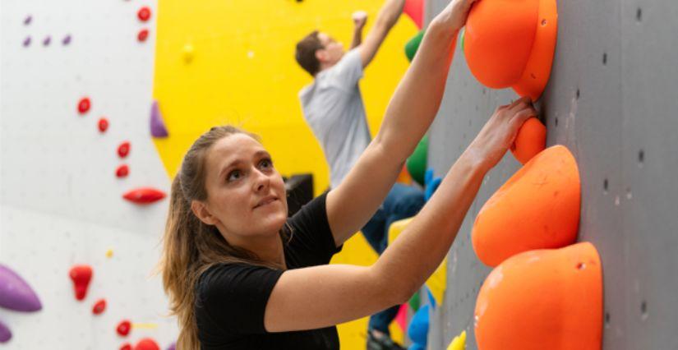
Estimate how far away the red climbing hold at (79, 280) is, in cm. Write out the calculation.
Endpoints: (81, 264), (81, 300)
Actual span ≈ 14.2 cm
Span in the image = 300 - 264 = 36 px
Focal length ≈ 840 px
Distance from the camera = focal length × actual span / span in the image = 840 × 14.2 / 36 = 331.3 cm
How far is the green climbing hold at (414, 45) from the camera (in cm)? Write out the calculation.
Endpoints: (423, 30), (408, 61)
Actual span ≈ 11.7 cm
Span in the image = √((423 - 408)² + (61 - 30)²) = 34 px
Distance from the camera = focal length × actual span / span in the image = 840 × 11.7 / 34 = 289.1 cm
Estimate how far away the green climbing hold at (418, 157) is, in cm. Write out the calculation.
Endpoints: (426, 135), (421, 186)
Actual span ≈ 17.8 cm
Span in the image = √((426 - 421)² + (186 - 135)²) = 51 px
Distance from the camera = focal length × actual span / span in the image = 840 × 17.8 / 51 = 293.2 cm
